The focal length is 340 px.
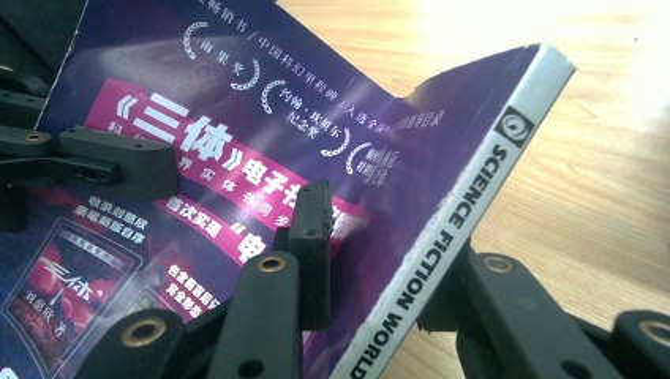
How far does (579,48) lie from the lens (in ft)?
0.875

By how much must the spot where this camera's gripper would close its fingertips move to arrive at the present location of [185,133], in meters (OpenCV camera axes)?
(-0.071, -0.032, 0.031)

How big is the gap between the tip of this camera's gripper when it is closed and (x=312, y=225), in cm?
3.5

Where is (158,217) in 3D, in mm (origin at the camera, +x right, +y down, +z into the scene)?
(-74, 11, 144)

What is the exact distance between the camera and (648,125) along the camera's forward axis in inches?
7.92

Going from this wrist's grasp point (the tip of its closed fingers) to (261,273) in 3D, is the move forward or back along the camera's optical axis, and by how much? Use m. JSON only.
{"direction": "back", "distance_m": 0.046}

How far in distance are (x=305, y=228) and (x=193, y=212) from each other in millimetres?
86

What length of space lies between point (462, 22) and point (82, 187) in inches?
13.80

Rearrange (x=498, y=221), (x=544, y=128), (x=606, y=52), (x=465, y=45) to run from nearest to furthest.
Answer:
1. (x=498, y=221)
2. (x=544, y=128)
3. (x=606, y=52)
4. (x=465, y=45)

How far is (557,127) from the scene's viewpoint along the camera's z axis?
21.9 centimetres

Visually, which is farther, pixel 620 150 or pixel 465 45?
pixel 465 45

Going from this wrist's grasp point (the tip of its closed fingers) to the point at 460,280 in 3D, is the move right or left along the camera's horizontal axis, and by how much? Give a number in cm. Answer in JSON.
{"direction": "right", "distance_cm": 1.8}

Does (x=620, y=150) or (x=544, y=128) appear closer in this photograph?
(x=620, y=150)

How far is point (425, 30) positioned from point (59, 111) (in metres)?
0.327

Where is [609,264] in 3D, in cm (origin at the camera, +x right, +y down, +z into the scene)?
(12.7, 3.4, 15.6)

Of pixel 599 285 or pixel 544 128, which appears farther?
pixel 544 128

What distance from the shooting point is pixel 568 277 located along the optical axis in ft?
0.517

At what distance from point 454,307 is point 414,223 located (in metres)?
0.024

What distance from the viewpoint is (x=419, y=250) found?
0.206 ft

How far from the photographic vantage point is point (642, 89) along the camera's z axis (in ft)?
0.725

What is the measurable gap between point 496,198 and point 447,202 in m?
0.153

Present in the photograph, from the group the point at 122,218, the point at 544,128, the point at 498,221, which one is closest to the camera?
the point at 122,218

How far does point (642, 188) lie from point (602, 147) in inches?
1.32

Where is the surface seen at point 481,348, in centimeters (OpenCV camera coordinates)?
(2.8, 3.0, 6.4)

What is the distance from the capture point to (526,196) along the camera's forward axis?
0.191 m

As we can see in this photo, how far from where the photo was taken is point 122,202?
0.465 feet

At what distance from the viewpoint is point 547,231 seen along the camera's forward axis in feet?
0.574
